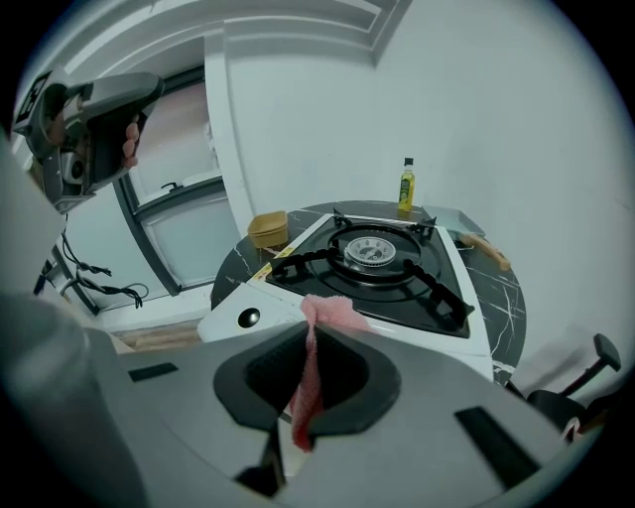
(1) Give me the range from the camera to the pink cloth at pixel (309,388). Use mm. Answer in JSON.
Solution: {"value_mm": 90}
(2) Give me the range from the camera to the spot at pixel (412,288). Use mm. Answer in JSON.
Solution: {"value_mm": 138}
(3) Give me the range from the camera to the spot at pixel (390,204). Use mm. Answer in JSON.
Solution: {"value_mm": 640}
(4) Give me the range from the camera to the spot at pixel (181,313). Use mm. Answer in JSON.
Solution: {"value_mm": 954}
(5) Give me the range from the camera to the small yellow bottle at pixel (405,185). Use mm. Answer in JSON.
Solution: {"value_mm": 518}
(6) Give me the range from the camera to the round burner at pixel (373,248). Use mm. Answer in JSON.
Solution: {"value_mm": 219}
